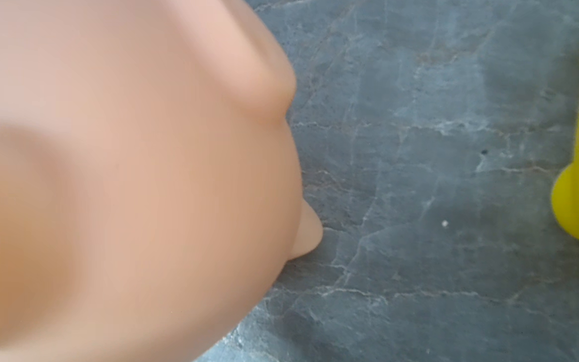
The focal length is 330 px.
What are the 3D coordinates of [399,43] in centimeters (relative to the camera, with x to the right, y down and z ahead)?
(4.3, -5.0, 14.3)

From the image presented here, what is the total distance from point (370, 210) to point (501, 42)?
0.242 ft

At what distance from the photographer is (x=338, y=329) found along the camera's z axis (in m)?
0.13

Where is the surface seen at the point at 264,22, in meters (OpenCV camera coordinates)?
(-0.012, -0.066, 0.160)

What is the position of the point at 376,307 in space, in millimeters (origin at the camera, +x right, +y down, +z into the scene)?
(33, 45, 124)

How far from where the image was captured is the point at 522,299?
115mm

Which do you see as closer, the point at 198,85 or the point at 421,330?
the point at 198,85

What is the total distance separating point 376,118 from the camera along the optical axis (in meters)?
0.14

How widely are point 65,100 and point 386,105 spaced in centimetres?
11.4

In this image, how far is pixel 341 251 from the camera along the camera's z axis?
0.13 meters

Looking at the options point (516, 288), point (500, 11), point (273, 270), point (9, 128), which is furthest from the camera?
point (500, 11)

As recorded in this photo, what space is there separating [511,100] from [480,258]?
0.05m

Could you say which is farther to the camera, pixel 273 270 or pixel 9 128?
pixel 273 270

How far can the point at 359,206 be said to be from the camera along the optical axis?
13.4 centimetres

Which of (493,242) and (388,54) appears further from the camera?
(388,54)

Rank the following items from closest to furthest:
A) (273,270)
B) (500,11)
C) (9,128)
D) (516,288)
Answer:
1. (9,128)
2. (273,270)
3. (516,288)
4. (500,11)

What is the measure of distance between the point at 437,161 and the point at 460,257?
3.4cm

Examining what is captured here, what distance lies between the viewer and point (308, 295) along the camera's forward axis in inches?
5.15

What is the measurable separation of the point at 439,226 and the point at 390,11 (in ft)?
0.27

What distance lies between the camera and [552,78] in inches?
5.03

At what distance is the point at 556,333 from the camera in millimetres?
111

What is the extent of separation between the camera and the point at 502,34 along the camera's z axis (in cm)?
13.5
